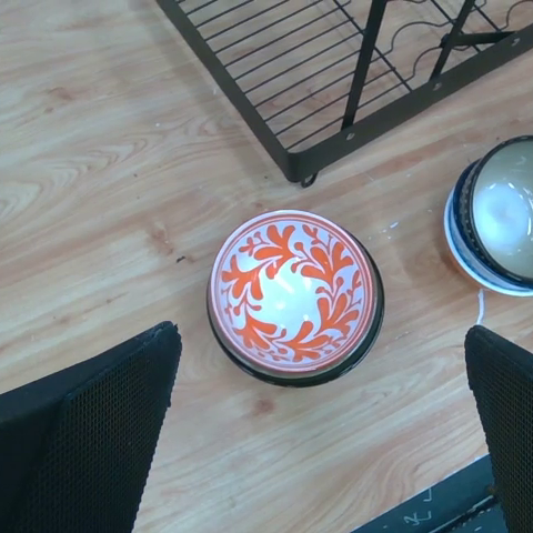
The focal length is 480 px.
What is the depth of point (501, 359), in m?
0.119
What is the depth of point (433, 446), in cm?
39.2
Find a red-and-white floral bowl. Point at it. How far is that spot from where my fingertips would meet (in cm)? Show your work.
Where the fingertips would meet: at (320, 331), depth: about 14.9 cm
Red-and-white floral bowl: at (295, 294), depth: about 37.7 cm
Forward = object depth - fingertip depth = 37.7 - 14.9 = 22.8 cm
Right of the fingertips: about -2.0 cm
Down from the fingertips: about 0.0 cm
Total distance = sqrt(forward^2 + right^2 + down^2) = sqrt(22.8^2 + (-2.0)^2 + 0.0^2) = 22.9 cm
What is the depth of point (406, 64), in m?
0.498
